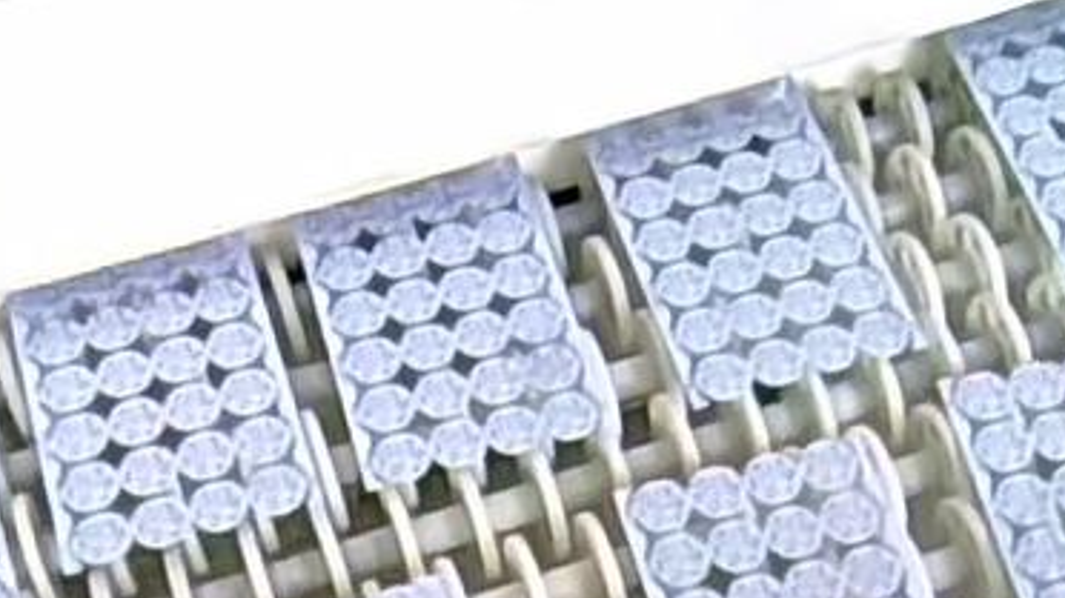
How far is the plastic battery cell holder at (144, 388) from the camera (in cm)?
61.8
